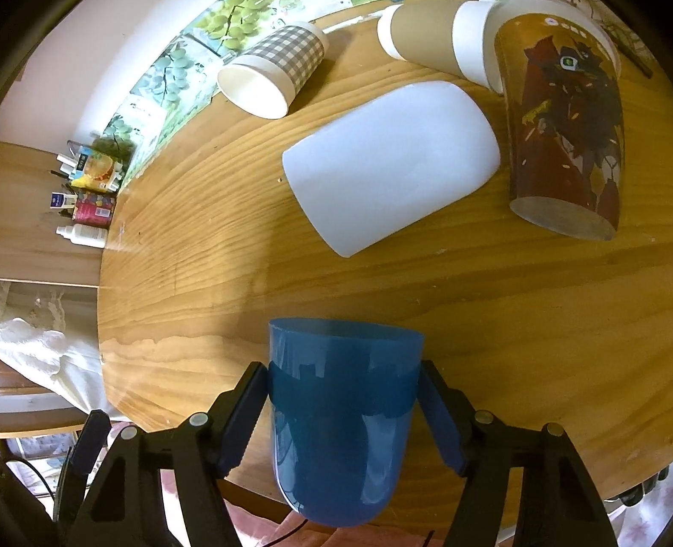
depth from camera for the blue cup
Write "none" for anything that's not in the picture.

approx. 81 millimeters

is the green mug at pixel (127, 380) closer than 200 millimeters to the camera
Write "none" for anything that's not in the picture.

none

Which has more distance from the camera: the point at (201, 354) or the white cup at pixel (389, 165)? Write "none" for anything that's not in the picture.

the point at (201, 354)

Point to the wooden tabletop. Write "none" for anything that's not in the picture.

(189, 260)

